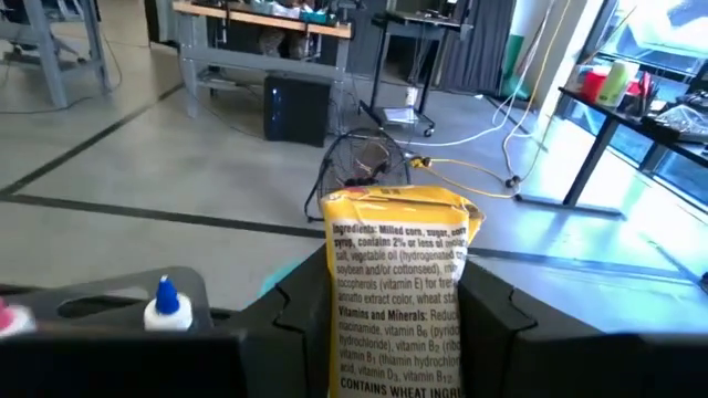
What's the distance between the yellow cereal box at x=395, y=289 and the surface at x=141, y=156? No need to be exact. I get 2.6m.
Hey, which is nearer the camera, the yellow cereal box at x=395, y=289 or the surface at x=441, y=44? The yellow cereal box at x=395, y=289 is nearer.
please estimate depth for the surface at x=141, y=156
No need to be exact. About 2.2m from the camera.
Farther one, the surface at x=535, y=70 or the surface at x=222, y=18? The surface at x=535, y=70, by depth.
